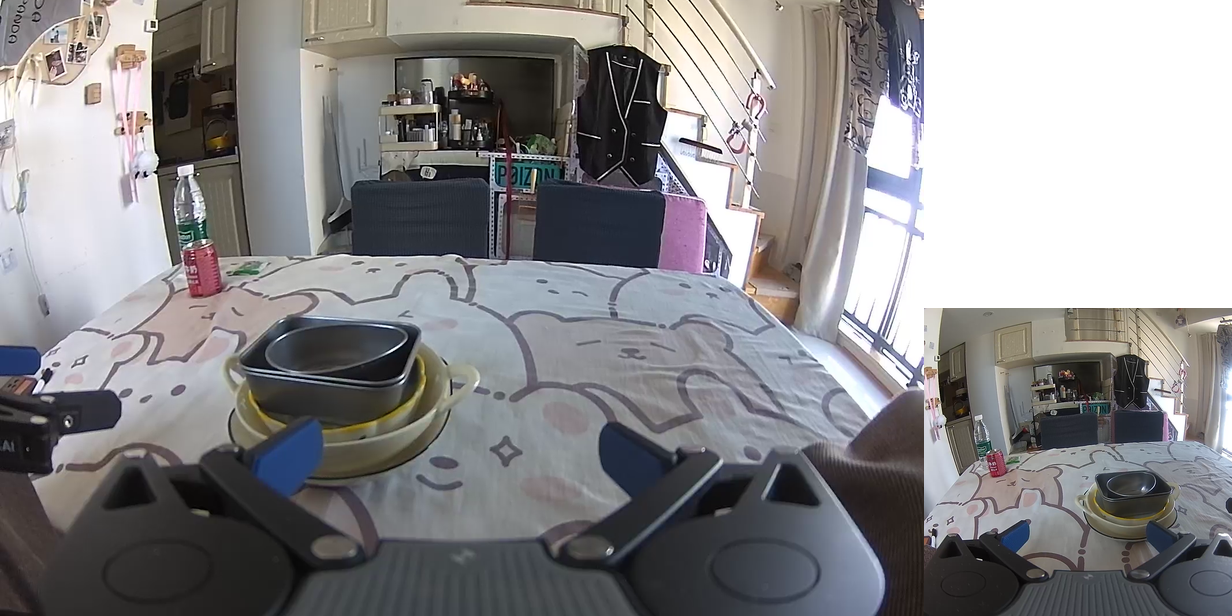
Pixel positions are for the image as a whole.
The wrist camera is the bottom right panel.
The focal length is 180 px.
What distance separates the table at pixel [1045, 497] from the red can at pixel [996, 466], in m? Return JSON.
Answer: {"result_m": 0.264}
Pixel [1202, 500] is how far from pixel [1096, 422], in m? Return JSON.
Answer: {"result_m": 0.929}
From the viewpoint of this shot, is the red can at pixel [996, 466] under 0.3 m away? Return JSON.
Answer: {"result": false}
